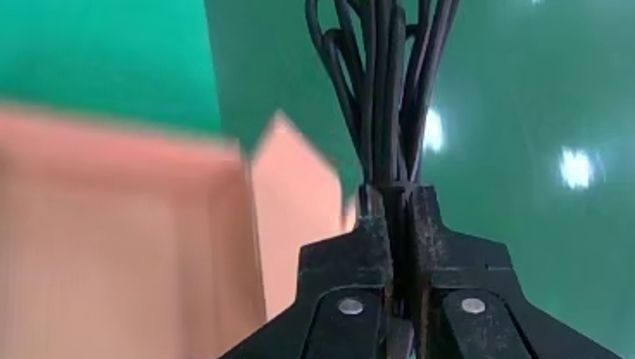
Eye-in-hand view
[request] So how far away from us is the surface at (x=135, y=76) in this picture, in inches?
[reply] 21.9 in from the camera.
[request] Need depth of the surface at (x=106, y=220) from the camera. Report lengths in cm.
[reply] The camera is 46.8 cm from the surface at (x=106, y=220).
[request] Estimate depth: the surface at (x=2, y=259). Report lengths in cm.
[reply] The depth is 42.6 cm.
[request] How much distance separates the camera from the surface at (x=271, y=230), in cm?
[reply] That's 49.0 cm.
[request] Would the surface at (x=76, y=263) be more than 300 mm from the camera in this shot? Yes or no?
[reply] yes
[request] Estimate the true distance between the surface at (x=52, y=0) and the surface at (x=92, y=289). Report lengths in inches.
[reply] Around 8.8 in.
